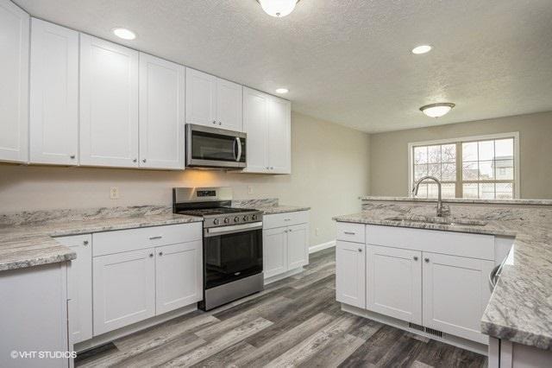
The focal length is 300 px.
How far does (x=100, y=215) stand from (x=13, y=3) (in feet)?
5.41

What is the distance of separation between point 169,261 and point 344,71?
255 centimetres

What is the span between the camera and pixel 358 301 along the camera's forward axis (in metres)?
2.68

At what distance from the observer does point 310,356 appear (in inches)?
82.8

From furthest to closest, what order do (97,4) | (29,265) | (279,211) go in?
(279,211)
(97,4)
(29,265)

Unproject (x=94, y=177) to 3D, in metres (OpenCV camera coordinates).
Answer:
(-1.64, -0.06, 2.68)

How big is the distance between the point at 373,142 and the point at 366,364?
579cm

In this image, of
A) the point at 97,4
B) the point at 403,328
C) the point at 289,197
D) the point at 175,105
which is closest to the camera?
the point at 97,4

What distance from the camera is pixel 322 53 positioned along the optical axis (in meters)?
2.71

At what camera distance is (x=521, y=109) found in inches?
187

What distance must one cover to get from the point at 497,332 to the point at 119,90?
9.42 feet

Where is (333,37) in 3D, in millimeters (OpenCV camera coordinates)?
(468, -1192, 2416)

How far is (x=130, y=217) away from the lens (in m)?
2.84

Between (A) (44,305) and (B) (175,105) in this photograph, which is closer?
(A) (44,305)

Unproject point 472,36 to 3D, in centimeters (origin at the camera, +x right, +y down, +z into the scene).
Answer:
(159, -119, 240)

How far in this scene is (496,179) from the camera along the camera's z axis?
18.0 ft

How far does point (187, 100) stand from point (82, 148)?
1.07m

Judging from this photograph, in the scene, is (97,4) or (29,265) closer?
(29,265)

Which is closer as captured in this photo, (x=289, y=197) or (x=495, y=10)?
(x=495, y=10)

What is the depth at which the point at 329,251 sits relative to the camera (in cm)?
525

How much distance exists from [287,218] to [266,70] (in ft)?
5.89

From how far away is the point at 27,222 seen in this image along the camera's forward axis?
2303 mm

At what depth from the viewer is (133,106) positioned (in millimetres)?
2629
